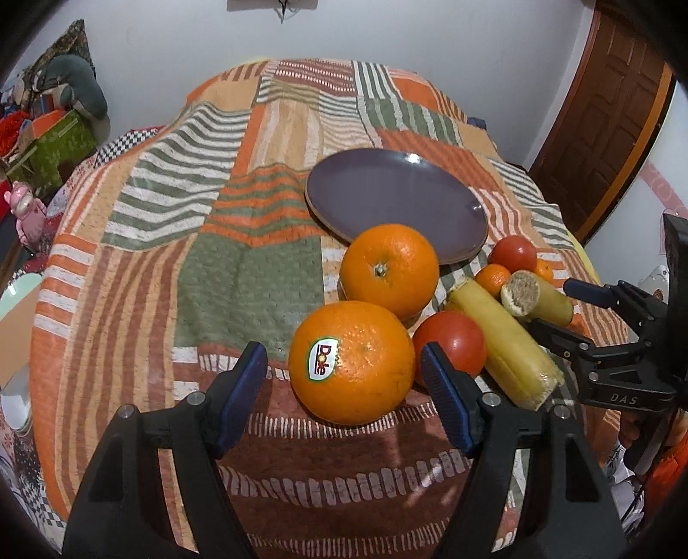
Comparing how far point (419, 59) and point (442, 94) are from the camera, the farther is point (419, 59).
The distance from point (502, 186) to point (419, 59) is one hundred twenty-three centimetres.
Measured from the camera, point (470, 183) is thirty-one centimetres away.
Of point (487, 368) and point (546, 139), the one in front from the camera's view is point (487, 368).
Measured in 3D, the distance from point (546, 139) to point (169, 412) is two hundred forty-five centimetres.
